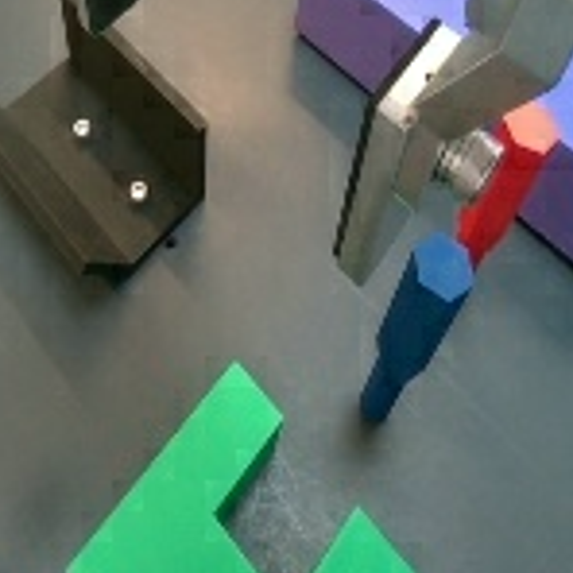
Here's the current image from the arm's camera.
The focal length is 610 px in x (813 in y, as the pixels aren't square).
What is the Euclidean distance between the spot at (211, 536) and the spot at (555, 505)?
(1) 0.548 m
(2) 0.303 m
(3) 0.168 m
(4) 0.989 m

(3) 0.168 m

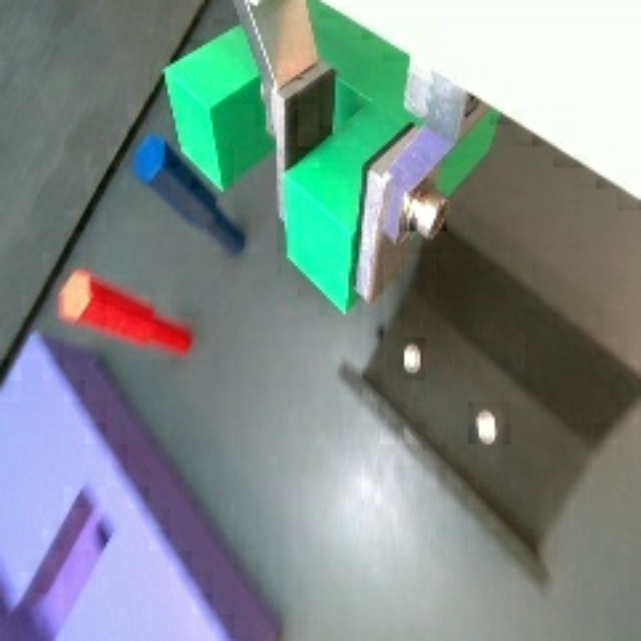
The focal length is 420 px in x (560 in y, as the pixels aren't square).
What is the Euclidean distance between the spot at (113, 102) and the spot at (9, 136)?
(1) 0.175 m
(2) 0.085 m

(2) 0.085 m

